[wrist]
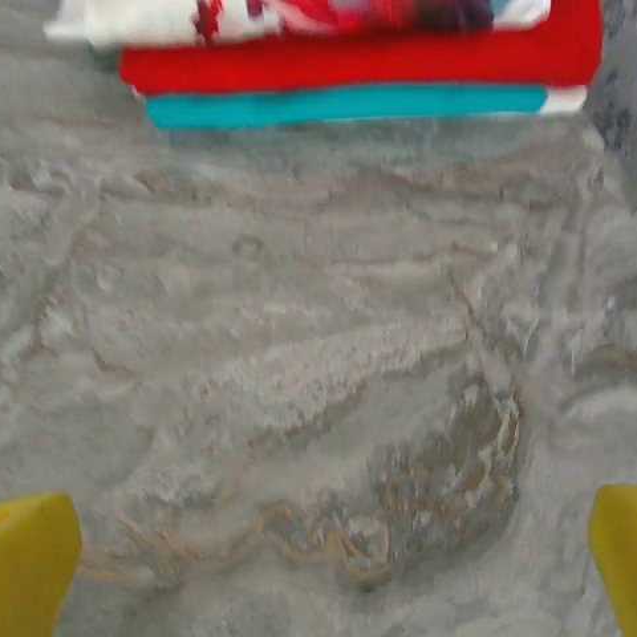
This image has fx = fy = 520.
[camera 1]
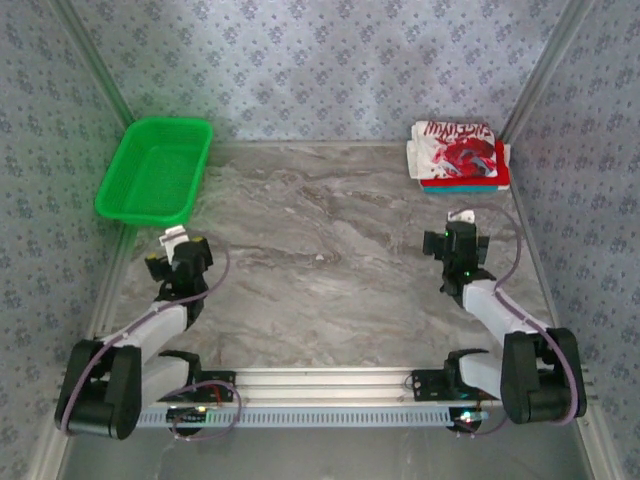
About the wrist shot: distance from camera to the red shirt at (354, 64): 10 inches
